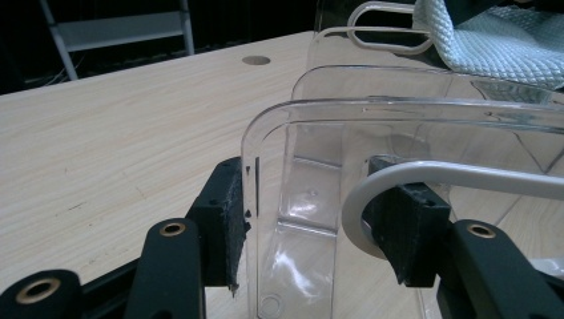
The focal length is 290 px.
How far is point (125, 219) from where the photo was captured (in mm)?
220

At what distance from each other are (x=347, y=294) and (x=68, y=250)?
0.624 ft

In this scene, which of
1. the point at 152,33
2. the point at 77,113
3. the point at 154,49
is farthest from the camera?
the point at 154,49

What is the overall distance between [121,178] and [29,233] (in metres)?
0.072

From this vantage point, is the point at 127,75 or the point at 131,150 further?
the point at 127,75

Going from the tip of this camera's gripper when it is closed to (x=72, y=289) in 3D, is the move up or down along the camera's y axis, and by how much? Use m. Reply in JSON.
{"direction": "down", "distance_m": 0.017}

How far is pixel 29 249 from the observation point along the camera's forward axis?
19.5 centimetres

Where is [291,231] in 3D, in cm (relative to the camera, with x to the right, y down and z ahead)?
(0.7, 5.5, 21.8)

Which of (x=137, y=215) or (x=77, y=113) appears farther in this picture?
(x=77, y=113)

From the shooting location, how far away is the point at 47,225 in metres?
0.211

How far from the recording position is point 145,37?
71.47 inches

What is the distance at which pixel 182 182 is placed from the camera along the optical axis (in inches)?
10.04

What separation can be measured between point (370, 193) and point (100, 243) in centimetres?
19.9

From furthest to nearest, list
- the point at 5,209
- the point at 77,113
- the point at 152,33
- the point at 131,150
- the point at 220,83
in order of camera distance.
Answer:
the point at 152,33 > the point at 220,83 > the point at 77,113 > the point at 131,150 > the point at 5,209

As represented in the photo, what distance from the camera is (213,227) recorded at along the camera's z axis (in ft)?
0.240

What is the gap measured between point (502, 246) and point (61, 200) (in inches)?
11.10

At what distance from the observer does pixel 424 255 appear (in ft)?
0.240

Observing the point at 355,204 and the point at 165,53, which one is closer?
the point at 355,204

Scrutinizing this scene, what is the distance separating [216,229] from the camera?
7.3 centimetres

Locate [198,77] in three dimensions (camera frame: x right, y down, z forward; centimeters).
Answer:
(-12.6, -12.4, 43.5)

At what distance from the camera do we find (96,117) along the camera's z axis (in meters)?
0.333

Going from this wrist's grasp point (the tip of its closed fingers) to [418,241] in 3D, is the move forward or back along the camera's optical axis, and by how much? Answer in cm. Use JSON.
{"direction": "back", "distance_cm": 4.2}

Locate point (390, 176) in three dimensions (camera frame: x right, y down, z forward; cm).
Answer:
(3.1, 0.5, 8.2)

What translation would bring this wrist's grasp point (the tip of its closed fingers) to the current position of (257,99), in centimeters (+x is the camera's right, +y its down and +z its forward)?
(-4.3, -9.0, 27.7)

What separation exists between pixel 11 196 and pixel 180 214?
139mm

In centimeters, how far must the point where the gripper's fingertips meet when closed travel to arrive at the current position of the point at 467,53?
14.8

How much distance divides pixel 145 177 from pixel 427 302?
239 mm
